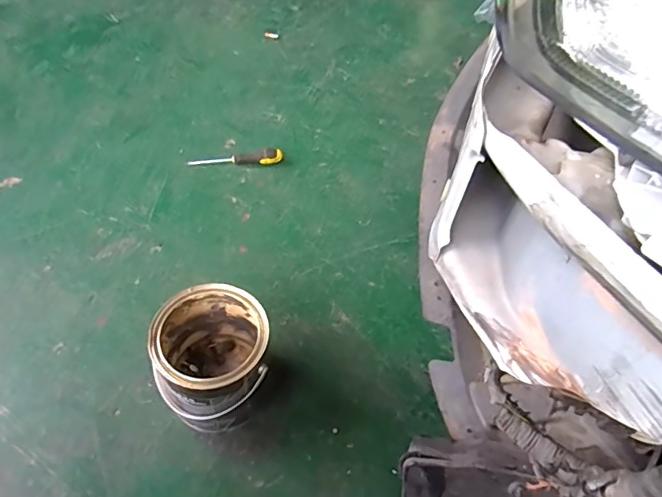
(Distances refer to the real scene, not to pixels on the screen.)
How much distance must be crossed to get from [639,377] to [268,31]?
1429 millimetres

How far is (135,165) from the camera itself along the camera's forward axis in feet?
3.606

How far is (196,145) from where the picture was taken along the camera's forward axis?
116.1cm

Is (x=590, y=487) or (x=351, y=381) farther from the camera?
(x=351, y=381)

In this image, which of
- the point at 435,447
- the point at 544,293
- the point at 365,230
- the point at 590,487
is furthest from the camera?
the point at 365,230

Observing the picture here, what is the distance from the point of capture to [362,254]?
1001mm

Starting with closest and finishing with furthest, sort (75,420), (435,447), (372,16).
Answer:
1. (435,447)
2. (75,420)
3. (372,16)

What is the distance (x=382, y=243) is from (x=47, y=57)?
1060mm

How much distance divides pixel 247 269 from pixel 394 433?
0.395 m

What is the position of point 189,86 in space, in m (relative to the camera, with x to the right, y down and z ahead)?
(-0.367, -0.420, 1.309)

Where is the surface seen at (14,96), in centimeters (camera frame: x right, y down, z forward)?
(-79.0, -37.9, 123.9)

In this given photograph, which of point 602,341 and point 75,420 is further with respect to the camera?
point 75,420

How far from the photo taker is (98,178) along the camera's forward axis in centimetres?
107.5

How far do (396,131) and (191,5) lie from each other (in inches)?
32.23

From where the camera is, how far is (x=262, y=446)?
75.2 centimetres

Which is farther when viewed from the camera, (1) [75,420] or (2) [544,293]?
(1) [75,420]

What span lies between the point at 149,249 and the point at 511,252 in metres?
0.746

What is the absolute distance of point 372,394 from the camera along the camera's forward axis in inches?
32.09

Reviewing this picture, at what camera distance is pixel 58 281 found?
89.8cm

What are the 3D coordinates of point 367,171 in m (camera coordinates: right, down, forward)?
(0.081, -0.171, 1.147)

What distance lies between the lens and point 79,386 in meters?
0.777

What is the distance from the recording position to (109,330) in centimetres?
85.0

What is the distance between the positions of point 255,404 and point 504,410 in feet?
1.418
